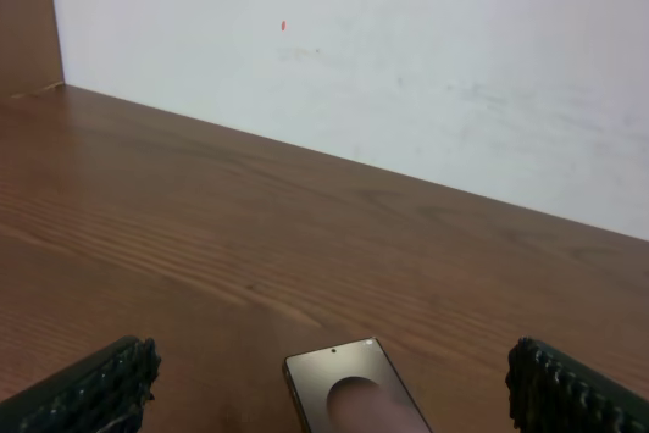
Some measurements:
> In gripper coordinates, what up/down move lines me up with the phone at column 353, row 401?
Down: 149 mm.
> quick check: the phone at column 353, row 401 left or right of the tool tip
Right.
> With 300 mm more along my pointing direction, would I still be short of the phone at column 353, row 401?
No.
